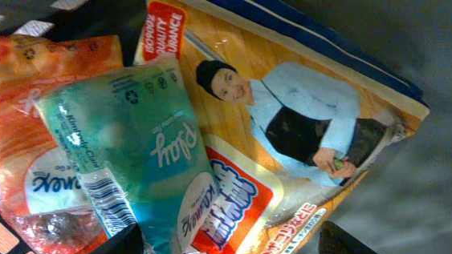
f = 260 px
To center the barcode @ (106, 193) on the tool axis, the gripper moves 0.041 m to the left and 0.020 m up.
